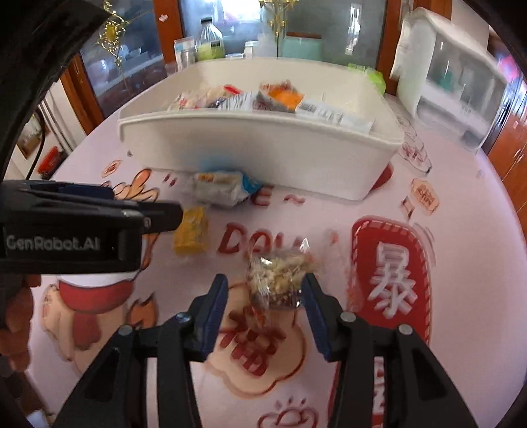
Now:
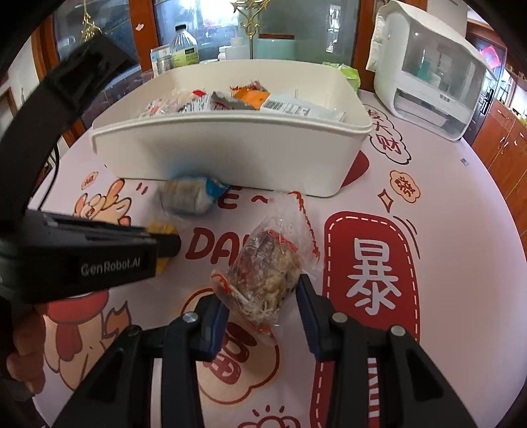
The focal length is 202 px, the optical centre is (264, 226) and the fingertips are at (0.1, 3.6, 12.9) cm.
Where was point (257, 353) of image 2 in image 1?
[284, 346]
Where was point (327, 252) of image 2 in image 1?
[353, 254]
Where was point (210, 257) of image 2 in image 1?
[243, 253]
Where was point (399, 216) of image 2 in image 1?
[419, 224]
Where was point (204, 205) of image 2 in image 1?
[238, 200]
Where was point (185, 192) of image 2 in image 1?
[220, 186]
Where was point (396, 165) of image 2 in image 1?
[418, 173]
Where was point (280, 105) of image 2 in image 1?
[314, 109]
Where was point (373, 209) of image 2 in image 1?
[396, 215]
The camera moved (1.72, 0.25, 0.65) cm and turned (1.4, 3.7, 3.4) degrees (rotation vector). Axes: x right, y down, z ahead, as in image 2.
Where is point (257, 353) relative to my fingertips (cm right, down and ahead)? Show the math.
Match in image 1: (284, 346)
Lens distortion: too large to triangulate
Depth ≈ 12.1 cm
Right of the camera ≈ -0.5 cm
Down from the camera ≈ 8.9 cm
From the fingertips = (right, down, depth) − fingertips = (-0.5, 8.9, 12.1) − (0.1, 3.6, 12.9) = (-0.6, 5.3, -0.8) cm
Would closing now pinch that exact spot? no
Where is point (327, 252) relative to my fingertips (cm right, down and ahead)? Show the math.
Match in image 1: (353, 254)
Lens distortion: too large to triangulate
Depth ≈ 16.3 cm
Right of the camera ≈ 5.3 cm
Down from the camera ≈ 2.2 cm
From the fingertips = (right, down, depth) − fingertips = (5.3, 2.2, 16.3) − (0.1, 3.6, 12.9) = (5.2, -1.4, 3.4) cm
Would closing now pinch that exact spot? no
